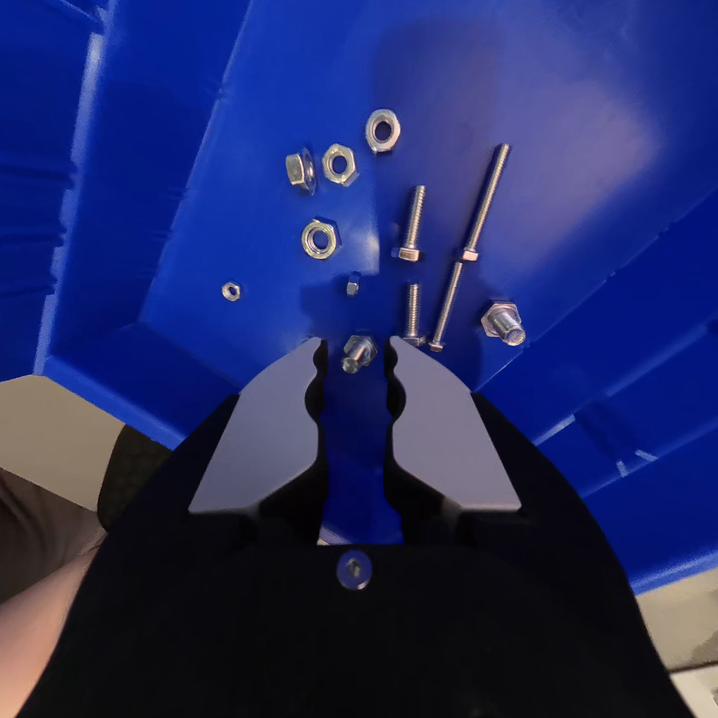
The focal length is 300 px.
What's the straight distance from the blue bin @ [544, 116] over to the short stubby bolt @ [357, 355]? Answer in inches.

5

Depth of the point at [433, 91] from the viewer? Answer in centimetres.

12

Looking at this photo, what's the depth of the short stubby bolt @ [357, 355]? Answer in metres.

0.16

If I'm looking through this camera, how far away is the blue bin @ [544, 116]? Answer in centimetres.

12

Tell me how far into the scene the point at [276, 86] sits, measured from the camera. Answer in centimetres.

12

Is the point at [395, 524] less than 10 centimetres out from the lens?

no

